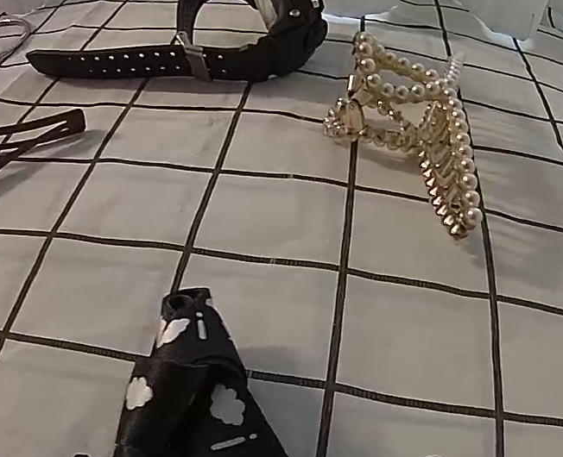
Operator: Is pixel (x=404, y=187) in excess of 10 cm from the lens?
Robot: Yes.
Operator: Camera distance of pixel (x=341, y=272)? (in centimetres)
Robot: 15.8
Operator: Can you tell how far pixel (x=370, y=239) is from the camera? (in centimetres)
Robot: 16.8
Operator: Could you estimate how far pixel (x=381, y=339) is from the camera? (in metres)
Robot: 0.142
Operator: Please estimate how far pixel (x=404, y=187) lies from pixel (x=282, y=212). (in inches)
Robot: 1.8
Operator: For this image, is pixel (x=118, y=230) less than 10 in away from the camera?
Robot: Yes.
